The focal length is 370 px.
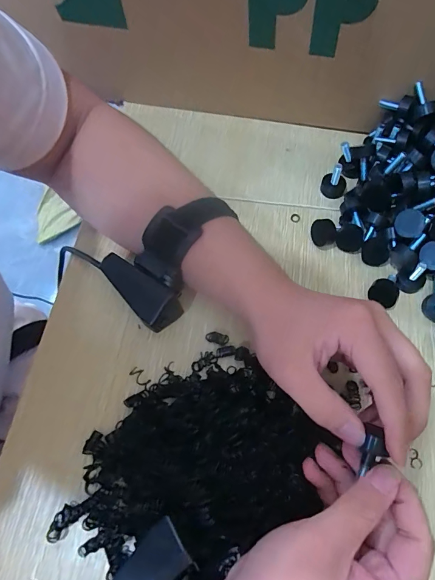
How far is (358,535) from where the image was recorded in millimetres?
178

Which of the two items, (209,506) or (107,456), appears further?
(107,456)

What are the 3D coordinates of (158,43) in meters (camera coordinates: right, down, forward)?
(-0.053, -0.248, 0.385)

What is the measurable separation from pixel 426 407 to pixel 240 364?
0.467 feet

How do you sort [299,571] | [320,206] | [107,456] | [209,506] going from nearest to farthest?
[299,571] < [209,506] < [107,456] < [320,206]

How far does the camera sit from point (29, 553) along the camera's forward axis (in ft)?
0.86

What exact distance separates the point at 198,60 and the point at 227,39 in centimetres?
4.3

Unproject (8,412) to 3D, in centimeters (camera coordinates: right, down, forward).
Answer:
(-19.7, 12.0, 39.9)

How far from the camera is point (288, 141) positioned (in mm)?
389

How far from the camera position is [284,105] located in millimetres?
376

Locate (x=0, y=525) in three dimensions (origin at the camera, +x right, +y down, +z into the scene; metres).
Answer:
(-0.139, 0.157, 0.271)

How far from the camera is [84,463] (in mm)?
282

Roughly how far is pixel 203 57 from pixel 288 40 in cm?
9.1

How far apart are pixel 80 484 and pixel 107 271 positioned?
0.512 feet

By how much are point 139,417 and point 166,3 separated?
0.36 m

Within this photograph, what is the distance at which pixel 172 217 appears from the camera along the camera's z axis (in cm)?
27.9

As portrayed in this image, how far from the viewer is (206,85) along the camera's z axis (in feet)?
1.28

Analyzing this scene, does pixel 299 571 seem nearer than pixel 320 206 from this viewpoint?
Yes

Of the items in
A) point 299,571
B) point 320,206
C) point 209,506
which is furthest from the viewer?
point 320,206

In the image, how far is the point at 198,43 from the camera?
357 millimetres

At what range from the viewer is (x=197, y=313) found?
314mm

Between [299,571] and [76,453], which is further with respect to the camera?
[76,453]

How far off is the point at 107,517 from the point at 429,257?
0.31 meters
